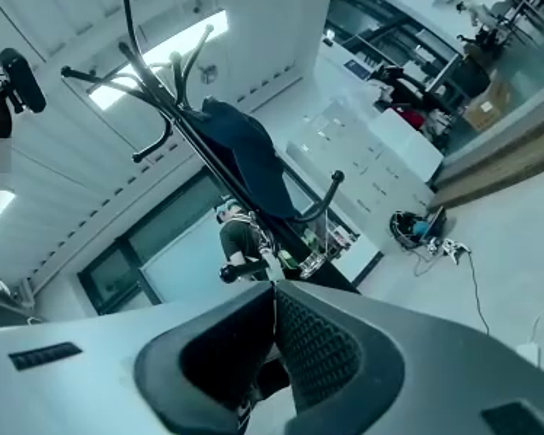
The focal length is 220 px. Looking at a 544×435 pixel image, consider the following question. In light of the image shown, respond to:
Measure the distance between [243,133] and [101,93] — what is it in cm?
147.9

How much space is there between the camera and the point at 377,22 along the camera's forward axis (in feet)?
11.525

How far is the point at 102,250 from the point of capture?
2.846m

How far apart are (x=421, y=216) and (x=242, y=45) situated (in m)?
2.773

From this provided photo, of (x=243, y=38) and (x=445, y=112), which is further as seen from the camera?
(x=445, y=112)

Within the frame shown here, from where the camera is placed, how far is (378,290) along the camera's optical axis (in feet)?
6.849

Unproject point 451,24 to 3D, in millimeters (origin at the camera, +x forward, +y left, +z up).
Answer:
(3049, -4389, 4375)

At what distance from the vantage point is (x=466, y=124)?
2.214m

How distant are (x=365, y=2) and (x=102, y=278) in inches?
315.74

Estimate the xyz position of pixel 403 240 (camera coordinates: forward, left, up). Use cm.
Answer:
(209.0, -134.0, -27.8)

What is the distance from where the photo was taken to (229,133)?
31.2 centimetres

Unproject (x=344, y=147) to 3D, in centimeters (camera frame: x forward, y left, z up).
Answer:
(234.7, -82.9, 77.9)

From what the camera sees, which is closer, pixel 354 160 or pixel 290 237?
pixel 290 237

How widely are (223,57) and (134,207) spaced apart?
85.84 inches

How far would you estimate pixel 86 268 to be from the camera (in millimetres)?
2813

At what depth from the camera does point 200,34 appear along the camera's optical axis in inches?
47.34

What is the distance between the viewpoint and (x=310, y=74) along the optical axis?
2967 millimetres

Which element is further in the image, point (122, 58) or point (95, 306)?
point (95, 306)

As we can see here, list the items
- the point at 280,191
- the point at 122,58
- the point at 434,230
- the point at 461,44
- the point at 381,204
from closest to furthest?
the point at 280,191
the point at 122,58
the point at 434,230
the point at 381,204
the point at 461,44

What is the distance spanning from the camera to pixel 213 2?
1.259 m

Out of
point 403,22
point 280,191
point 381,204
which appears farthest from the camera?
point 403,22

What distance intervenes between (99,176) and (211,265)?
1754mm

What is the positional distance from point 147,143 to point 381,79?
11.041ft
